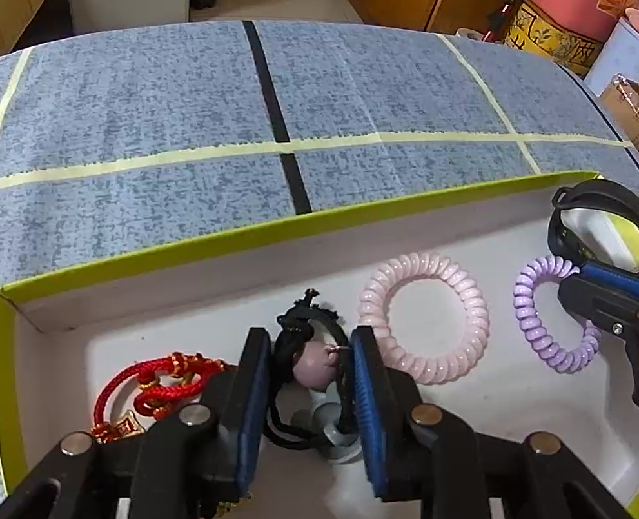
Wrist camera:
The surface at (171, 303) sits 125 millimetres from the camera.
The surface at (127, 69) sits 187 millimetres from the camera.
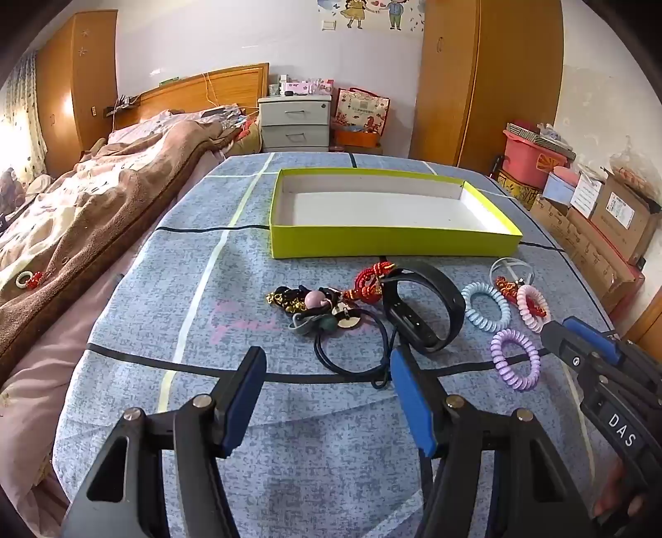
The surface at (425, 133) sits 1299 millimetres from the camera.
The surface at (252, 94) sits 1307 millimetres from the camera.
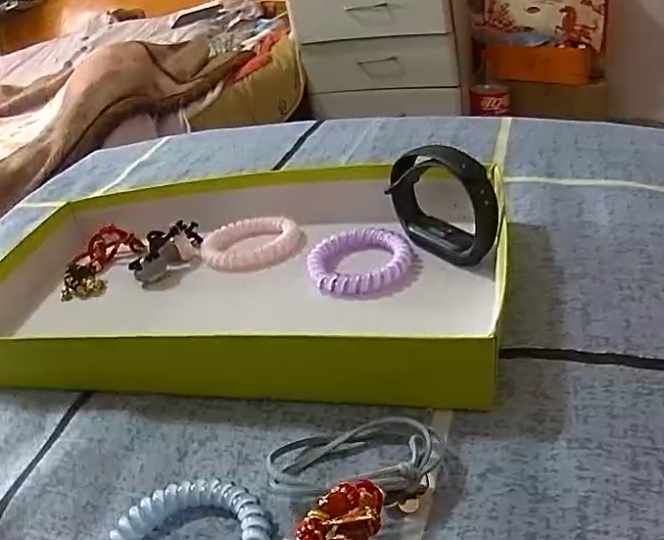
The surface at (23, 538) sits 183 millimetres from the camera.
The surface at (263, 94) sits 1365 millimetres from the camera.
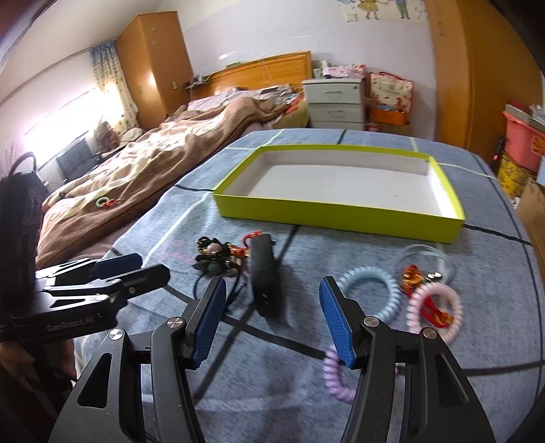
The surface at (142, 277) sits 130 millimetres from the camera.
The surface at (256, 129) sits 874 millimetres from the camera.
